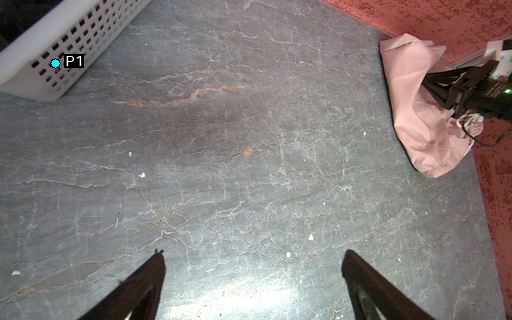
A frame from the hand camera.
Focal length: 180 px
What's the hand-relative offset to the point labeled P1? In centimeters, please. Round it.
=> Left by 18cm; up by 9cm; forward by 13cm
